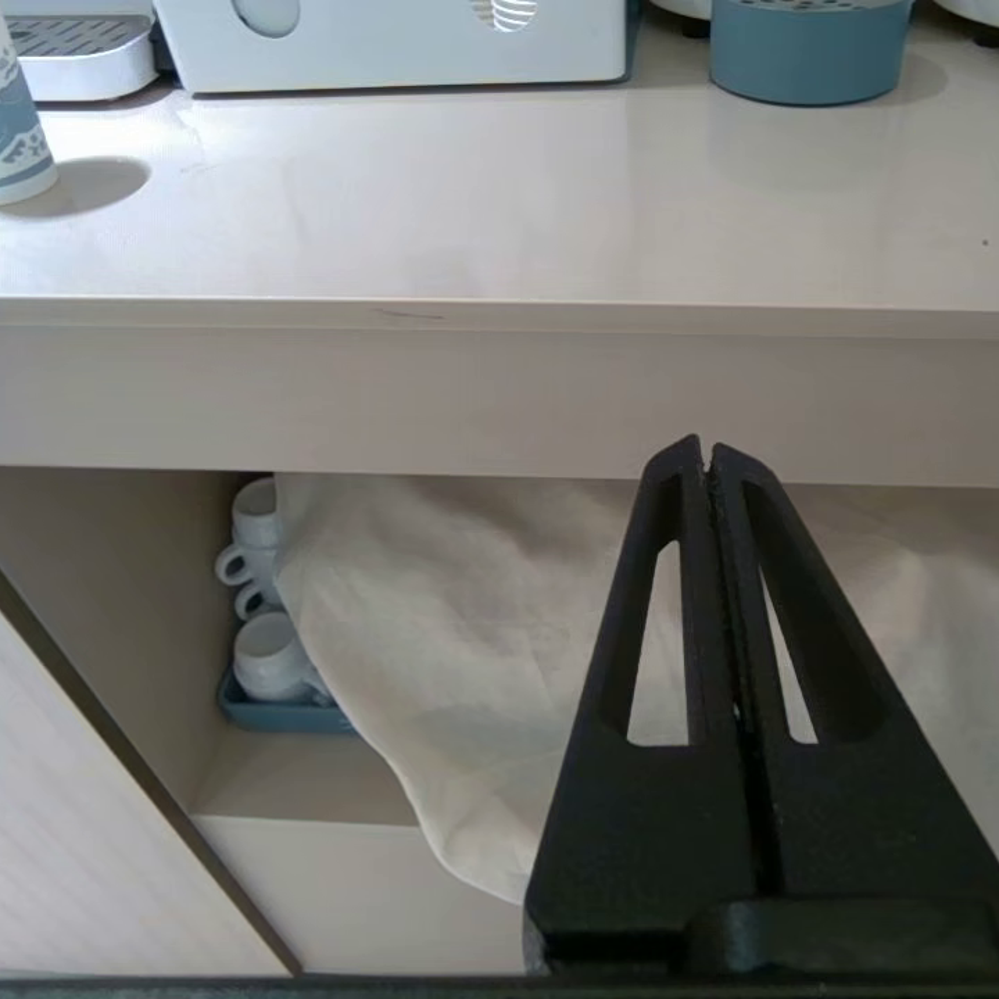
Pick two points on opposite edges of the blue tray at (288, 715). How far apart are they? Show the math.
True size ~ 11.2 cm
Endpoints: (218, 692), (342, 734)
Size in pixels = sqrt((342 - 218)**2 + (734 - 692)**2) = 131 px
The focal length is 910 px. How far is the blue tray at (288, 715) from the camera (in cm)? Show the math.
Depth = focal length * true size / size in pixels = 910 * 11.2 / 131 = 77.8 cm
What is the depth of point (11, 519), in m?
0.545
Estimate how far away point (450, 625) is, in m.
0.705
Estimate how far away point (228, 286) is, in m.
0.396
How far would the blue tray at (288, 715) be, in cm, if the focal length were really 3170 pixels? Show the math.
Depth = focal length * true size / size in pixels = 3170 * 11.2 / 131 = 271.0 cm
